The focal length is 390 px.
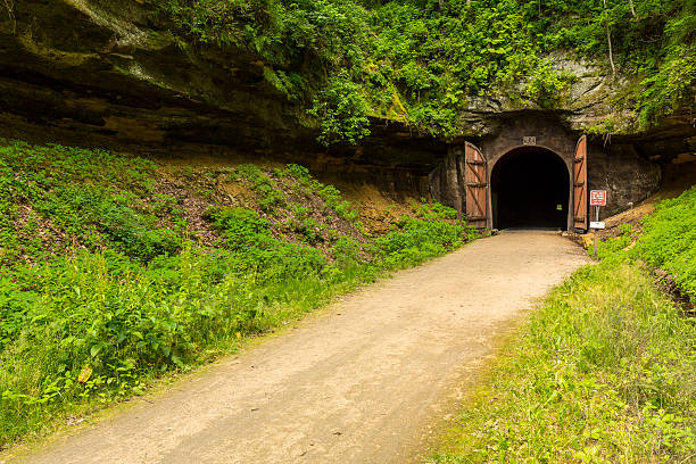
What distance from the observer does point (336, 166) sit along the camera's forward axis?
1459 centimetres

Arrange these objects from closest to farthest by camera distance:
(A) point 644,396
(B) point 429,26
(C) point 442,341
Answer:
(A) point 644,396
(C) point 442,341
(B) point 429,26

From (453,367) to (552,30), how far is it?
16.7m

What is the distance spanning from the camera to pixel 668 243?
27.1ft

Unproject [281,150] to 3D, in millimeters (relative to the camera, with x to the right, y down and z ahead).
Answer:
(-2124, -2597, 12570)

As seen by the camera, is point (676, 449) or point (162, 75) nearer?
point (676, 449)

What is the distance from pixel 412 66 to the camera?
15.9m

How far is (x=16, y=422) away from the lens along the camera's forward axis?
125 inches

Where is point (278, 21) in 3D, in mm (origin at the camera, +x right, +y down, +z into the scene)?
(-1759, -5305, 9898)

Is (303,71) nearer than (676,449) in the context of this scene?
No

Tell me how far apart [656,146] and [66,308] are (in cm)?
1770

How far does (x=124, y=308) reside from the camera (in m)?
4.28

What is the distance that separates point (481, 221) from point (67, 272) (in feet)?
49.9

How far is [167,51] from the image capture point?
845cm

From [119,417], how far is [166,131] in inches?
327

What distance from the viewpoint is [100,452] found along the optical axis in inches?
115

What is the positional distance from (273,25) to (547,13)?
1269 centimetres

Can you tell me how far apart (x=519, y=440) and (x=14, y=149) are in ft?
30.0

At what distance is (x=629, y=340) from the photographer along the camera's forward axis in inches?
157

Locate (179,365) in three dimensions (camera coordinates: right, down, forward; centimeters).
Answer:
(-185, 147, 432)

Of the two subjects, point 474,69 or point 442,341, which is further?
point 474,69

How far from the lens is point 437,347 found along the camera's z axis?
4.80 metres

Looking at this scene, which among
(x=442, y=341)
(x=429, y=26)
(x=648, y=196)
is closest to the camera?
(x=442, y=341)
